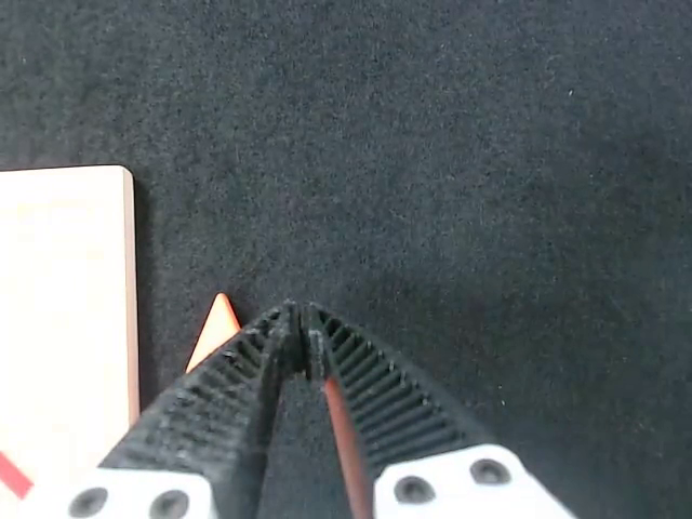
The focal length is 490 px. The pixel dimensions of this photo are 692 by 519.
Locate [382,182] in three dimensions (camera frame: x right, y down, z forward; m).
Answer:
(0.014, -0.024, 0.165)

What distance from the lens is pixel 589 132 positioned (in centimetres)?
17.1

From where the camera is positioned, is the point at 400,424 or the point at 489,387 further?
the point at 489,387

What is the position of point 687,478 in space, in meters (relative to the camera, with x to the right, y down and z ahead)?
(0.109, 0.071, 0.152)

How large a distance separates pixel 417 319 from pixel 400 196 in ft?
0.135

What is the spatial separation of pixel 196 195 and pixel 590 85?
142 mm

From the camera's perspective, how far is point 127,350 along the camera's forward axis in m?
0.149

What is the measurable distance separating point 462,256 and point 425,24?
0.278ft

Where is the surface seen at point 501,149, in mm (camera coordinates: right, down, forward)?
(55, -35, 169)

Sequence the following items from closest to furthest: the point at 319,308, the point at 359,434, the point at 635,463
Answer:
1. the point at 359,434
2. the point at 319,308
3. the point at 635,463

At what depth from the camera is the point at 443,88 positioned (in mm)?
172

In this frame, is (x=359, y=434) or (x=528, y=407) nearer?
(x=359, y=434)

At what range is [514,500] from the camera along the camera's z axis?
0.237 ft

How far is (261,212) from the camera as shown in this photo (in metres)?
0.162

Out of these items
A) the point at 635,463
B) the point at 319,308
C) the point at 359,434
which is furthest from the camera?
the point at 635,463

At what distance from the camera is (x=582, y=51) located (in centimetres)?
17.6

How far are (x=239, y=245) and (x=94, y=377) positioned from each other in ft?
0.192

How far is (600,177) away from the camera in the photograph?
168 mm

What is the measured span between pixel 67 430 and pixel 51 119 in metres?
0.101

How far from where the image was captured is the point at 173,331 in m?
0.154

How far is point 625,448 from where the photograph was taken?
15.3 centimetres

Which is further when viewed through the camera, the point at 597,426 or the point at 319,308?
the point at 597,426

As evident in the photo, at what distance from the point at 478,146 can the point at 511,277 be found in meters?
0.046
